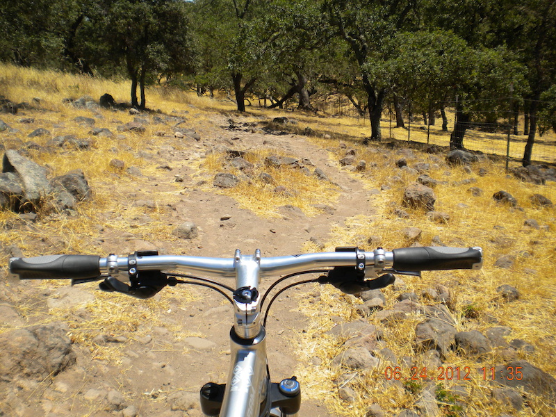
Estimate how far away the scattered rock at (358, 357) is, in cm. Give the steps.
Endpoints: (332, 360), (379, 360)
Real size ≈ 22.1 cm
Size in the image = 379 − 332 = 47 px
Focal length ≈ 560 px
Depth = focal length × real size / size in the image = 560 × 22.1 / 47 = 263.3 cm
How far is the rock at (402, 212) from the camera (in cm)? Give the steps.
Endpoints: (393, 211), (409, 216)
Real size ≈ 16.3 cm
Size in the image = √((409 − 393)² + (216 − 211)²) = 17 px
Depth = focal length × real size / size in the image = 560 × 16.3 / 17 = 536.9 cm
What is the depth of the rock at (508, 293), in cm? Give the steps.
Endpoints: (500, 286), (518, 299)
Real size ≈ 13.9 cm
Size in the image = √((518 − 500)² + (299 − 286)²) = 22 px
Depth = focal length × real size / size in the image = 560 × 13.9 / 22 = 353.8 cm
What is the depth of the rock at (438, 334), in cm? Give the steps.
Endpoints: (415, 332), (456, 332)
Real size ≈ 21.1 cm
Size in the image = 456 − 415 = 41 px
Depth = focal length × real size / size in the image = 560 × 21.1 / 41 = 288.2 cm
